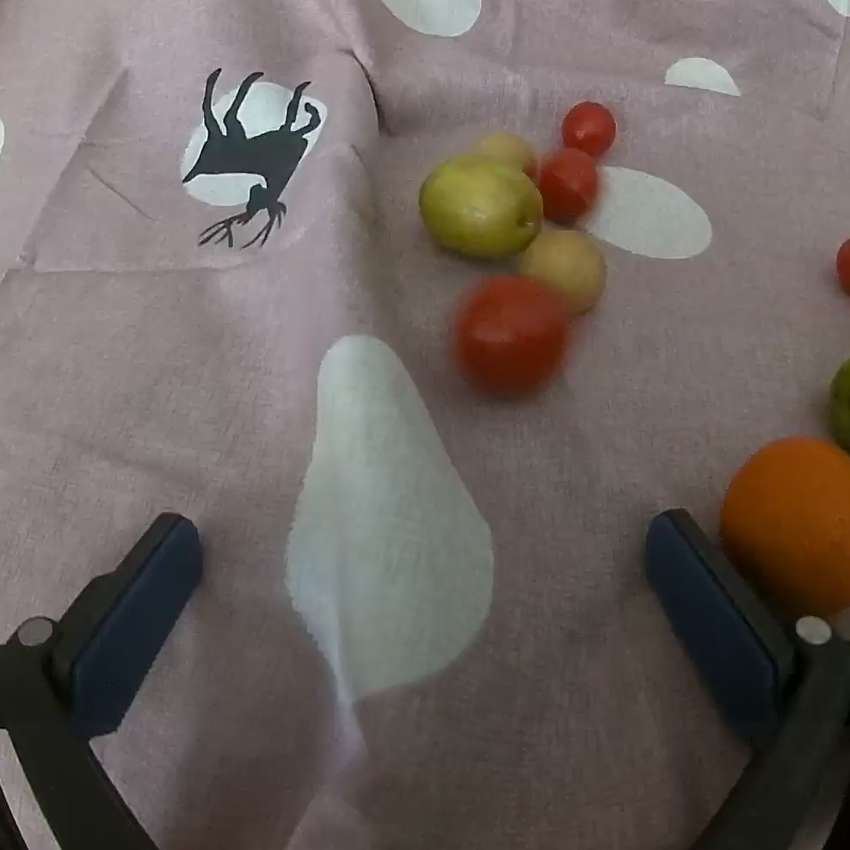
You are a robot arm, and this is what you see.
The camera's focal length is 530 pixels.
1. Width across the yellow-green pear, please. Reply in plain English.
The breadth of the yellow-green pear is about 1.6 inches.
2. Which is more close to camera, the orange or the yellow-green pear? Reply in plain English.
Looking at the orange and the yellow-green pear, the camera sits closer to the orange.
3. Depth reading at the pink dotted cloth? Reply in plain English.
The pink dotted cloth sits 5.6 inches from the camera.
